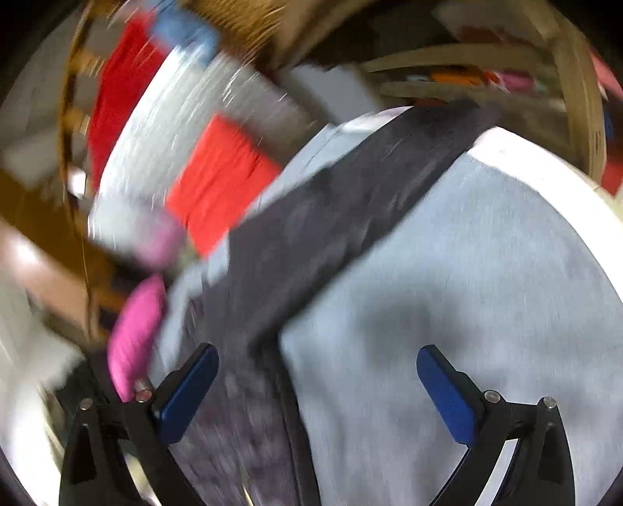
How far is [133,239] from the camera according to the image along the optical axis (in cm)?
85.1

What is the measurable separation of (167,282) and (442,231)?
126.1 centimetres

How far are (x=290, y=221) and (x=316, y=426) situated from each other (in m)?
0.21

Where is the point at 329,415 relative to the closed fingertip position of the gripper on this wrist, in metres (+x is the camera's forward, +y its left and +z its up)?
(0.045, -0.010, -0.080)

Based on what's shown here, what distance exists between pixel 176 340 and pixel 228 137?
0.63 meters

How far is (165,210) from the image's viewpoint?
2.657 feet

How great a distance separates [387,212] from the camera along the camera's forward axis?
0.678 ft

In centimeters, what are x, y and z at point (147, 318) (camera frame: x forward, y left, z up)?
(56.2, 48.3, -12.7)

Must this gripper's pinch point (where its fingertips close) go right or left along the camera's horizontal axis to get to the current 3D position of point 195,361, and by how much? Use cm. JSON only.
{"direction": "left", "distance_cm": 5.3}

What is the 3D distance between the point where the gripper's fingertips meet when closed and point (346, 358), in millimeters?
71

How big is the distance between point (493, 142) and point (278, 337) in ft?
1.01

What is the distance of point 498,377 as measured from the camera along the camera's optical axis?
10.1 cm

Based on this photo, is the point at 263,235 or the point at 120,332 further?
the point at 120,332

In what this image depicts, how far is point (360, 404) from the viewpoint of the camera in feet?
0.53

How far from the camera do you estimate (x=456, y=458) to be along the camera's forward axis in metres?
0.09

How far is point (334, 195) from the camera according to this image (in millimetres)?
243

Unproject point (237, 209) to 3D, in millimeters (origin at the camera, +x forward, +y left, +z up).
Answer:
(644, 222, 185)

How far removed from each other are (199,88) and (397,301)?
2.784 feet

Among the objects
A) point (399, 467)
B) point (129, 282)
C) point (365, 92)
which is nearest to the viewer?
point (399, 467)

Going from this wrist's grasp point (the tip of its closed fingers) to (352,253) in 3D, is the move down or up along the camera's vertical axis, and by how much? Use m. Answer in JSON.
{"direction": "up", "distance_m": 0.057}

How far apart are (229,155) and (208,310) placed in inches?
19.34

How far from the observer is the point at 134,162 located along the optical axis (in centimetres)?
63.9

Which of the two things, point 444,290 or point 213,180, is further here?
point 213,180

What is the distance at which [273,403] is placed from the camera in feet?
0.66

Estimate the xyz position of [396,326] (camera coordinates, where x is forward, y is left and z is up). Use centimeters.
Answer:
(16.9, -6.0, -3.9)

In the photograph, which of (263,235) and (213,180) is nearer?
(263,235)

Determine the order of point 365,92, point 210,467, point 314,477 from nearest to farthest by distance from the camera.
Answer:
point 314,477, point 210,467, point 365,92
